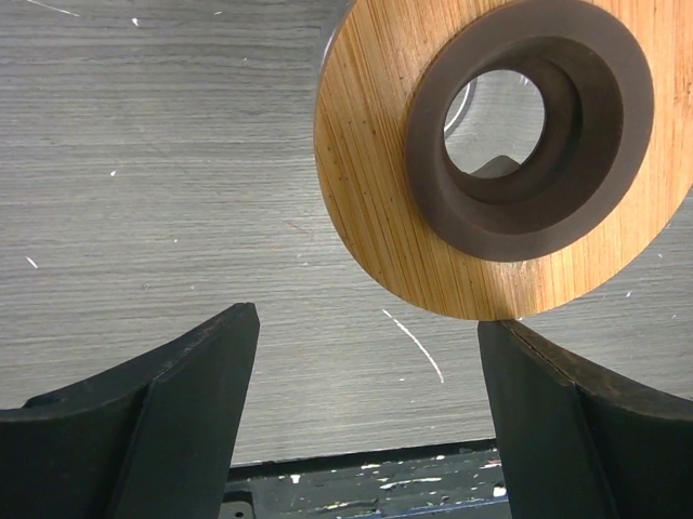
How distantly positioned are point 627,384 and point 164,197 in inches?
9.05

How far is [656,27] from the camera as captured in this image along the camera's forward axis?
9.7 cm

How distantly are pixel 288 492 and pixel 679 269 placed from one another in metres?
0.330

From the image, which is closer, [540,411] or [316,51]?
[540,411]

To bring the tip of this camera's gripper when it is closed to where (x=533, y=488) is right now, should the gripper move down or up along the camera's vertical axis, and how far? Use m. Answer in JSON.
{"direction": "down", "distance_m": 0.030}

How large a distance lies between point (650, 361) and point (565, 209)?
30.8 cm

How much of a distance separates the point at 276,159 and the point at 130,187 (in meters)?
0.076

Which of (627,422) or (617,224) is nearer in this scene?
(627,422)

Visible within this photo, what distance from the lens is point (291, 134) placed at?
0.243 meters

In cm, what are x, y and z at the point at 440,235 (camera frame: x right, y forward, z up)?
(2.2, 11.1, 0.6)

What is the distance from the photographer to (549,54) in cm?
10.3

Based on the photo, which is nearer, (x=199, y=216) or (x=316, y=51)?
(x=316, y=51)

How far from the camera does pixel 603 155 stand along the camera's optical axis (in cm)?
11.1

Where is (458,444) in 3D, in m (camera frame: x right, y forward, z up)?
(0.089, 0.366, -0.148)

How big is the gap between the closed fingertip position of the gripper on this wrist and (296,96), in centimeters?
13.6

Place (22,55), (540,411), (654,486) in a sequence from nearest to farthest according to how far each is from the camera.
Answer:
(654,486), (540,411), (22,55)

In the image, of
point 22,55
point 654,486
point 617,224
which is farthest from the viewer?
point 22,55

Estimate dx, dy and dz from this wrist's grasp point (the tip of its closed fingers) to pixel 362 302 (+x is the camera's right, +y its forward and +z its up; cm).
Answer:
(0.4, 14.4, -0.8)

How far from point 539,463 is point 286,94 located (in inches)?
7.88

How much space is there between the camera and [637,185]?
113 mm

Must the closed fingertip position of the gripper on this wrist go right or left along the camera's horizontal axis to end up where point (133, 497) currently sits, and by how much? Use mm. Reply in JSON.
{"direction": "left", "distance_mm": 40}

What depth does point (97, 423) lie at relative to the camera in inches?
2.60

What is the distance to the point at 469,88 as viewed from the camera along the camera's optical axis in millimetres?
242

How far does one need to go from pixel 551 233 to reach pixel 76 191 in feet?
0.755

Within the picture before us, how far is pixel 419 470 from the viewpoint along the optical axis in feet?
1.212

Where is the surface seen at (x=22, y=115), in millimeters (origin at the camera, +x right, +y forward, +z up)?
(-151, 226, 68)

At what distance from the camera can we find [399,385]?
0.328 metres
